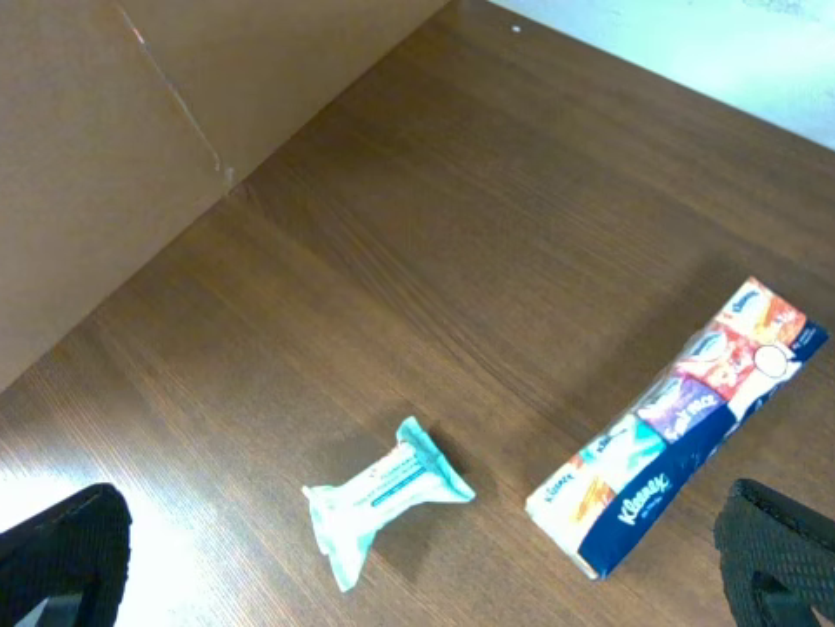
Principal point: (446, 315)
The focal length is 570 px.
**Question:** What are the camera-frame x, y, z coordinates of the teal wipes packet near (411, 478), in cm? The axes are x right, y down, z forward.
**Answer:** (-2.6, 12.6, 43.8)

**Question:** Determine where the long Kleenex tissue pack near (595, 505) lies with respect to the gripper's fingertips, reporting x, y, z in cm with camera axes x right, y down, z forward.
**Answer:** (10.9, 10.3, 30.7)

